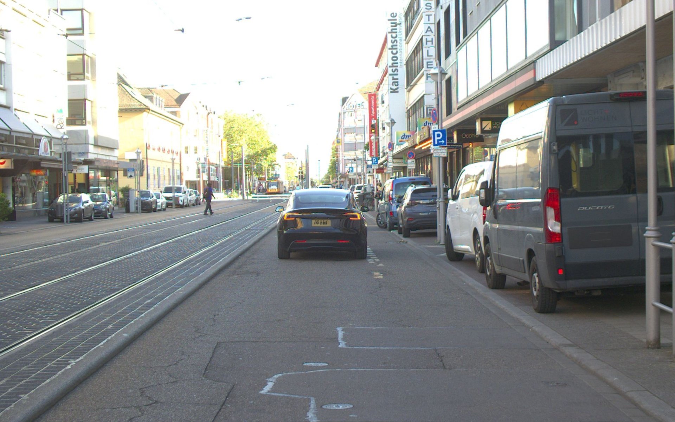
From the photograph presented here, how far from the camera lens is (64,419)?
782cm

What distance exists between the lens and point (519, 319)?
13.8 meters

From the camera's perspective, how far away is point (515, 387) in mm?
9146

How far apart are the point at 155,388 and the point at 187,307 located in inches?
229

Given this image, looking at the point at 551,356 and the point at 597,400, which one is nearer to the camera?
the point at 597,400

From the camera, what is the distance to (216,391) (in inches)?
348

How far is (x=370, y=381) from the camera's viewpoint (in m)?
9.42

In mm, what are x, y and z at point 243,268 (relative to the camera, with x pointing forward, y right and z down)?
(21594, -1638, 1106)

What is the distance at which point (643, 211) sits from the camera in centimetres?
1299

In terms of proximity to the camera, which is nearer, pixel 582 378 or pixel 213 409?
pixel 213 409

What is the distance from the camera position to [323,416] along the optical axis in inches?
314

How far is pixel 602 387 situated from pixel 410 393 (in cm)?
155

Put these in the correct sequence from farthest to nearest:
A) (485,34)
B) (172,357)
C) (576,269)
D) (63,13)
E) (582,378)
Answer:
(63,13), (485,34), (576,269), (172,357), (582,378)

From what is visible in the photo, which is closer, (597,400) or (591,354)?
(597,400)

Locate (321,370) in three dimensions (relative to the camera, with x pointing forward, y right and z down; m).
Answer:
(9.94, -0.11, 1.34)

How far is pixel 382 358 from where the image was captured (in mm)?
10678

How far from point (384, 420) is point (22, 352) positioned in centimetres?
389

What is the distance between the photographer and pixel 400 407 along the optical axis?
831 centimetres

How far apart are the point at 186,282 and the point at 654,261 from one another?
27.6 feet

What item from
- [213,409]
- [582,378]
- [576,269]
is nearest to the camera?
[213,409]

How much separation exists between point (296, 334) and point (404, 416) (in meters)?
4.38

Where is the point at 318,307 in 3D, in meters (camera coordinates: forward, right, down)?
(14.84, -0.21, 1.24)

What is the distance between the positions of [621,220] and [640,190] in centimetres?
38
